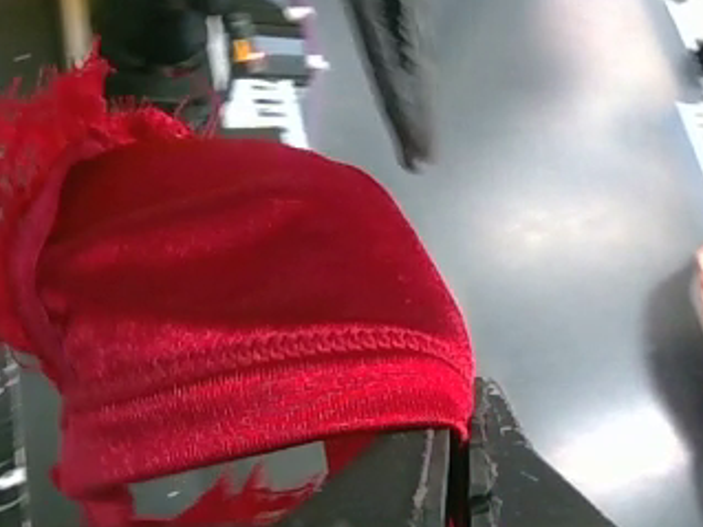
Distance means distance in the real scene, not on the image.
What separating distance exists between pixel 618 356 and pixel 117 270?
1.601ft

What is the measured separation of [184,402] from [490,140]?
51.7cm

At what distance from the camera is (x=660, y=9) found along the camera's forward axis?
0.740 m

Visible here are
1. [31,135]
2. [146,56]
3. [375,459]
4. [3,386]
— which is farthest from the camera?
[146,56]

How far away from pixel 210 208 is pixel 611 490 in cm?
44.8

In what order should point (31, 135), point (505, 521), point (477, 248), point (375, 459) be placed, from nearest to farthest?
point (505, 521)
point (375, 459)
point (31, 135)
point (477, 248)

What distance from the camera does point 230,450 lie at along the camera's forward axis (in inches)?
4.40

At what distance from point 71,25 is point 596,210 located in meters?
0.364

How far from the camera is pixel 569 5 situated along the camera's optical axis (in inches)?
27.59

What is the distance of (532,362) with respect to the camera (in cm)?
53.6

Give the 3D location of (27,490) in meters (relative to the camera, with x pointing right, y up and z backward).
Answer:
(-0.148, -0.105, -0.419)

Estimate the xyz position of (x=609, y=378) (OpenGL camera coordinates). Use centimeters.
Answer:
(17.0, -7.6, -55.0)

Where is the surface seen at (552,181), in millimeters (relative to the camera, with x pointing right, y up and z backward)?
(145, 59, -609)

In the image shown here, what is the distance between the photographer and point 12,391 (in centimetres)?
43.6

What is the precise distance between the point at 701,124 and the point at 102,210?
2.151ft

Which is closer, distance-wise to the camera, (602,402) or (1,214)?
(1,214)

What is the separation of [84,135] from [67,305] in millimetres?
35

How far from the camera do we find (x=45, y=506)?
41.8 centimetres

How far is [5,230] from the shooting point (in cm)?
13.2

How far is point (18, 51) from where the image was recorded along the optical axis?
51.9cm

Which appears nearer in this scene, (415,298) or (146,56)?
(415,298)

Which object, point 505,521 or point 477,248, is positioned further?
point 477,248

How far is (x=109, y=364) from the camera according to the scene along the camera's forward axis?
119 millimetres
